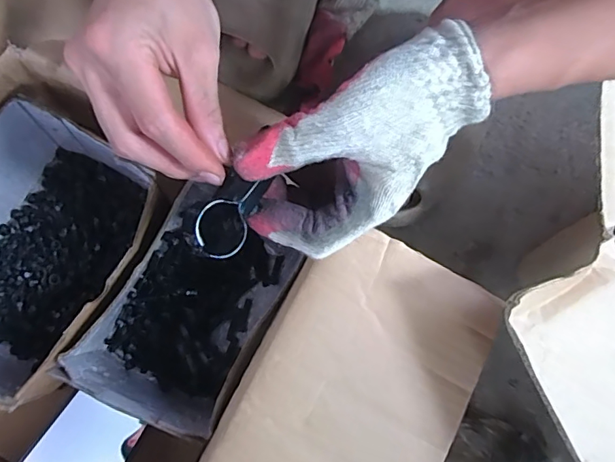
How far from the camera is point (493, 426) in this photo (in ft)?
1.50

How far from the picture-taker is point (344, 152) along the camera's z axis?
25.6 cm

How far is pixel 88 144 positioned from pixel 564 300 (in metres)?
0.38

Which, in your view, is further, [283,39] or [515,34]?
[283,39]

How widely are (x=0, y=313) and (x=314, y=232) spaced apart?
32.8 centimetres

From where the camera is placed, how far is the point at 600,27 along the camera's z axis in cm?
23.2

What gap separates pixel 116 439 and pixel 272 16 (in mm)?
400

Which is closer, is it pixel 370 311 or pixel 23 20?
pixel 370 311

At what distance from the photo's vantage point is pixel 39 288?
0.42m

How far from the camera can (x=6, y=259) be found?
1.394 ft

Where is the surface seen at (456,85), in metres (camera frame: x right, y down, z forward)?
(0.073, -0.072, 0.246)

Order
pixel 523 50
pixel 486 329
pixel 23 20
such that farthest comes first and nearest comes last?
pixel 23 20
pixel 486 329
pixel 523 50

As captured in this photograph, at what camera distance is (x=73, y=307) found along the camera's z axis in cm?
40.7

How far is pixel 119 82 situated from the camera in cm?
22.5

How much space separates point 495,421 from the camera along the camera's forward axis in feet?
1.51

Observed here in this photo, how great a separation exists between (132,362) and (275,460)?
0.596ft

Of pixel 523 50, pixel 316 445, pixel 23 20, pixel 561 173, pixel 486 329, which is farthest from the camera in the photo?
pixel 561 173

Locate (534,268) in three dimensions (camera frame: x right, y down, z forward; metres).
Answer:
(0.200, 0.034, 0.451)

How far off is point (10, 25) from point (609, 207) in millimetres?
515

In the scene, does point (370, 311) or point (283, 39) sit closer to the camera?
point (370, 311)

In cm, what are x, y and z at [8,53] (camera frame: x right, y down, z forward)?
(-23.5, -13.8, 35.7)

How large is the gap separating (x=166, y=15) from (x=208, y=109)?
5.1 centimetres

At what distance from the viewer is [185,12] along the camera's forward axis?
0.25m
